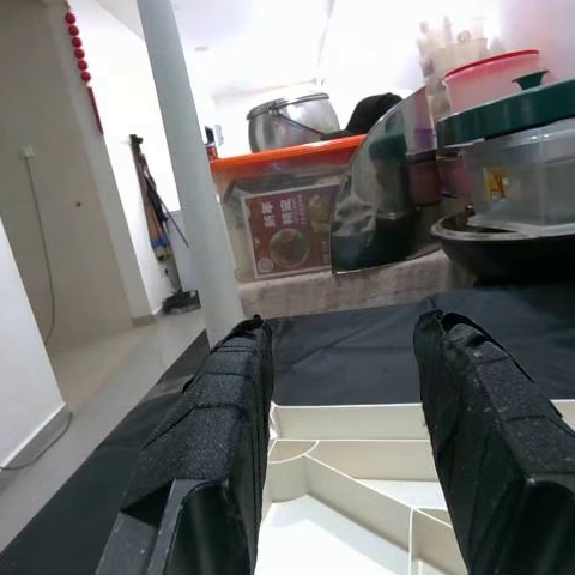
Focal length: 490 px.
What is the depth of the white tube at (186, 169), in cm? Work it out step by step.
Physical size ≈ 2.8 cm
Opposite edges: (174, 172), (208, 165)
Apparent size = √((208 − 174)² + (172 − 165)²) = 35 px
Distance = focal length × physical size / apparent size = 490 × 2.8 / 35 = 39.2 cm
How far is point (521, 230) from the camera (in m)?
0.729
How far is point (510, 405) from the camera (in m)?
0.069
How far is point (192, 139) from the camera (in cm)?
37.9
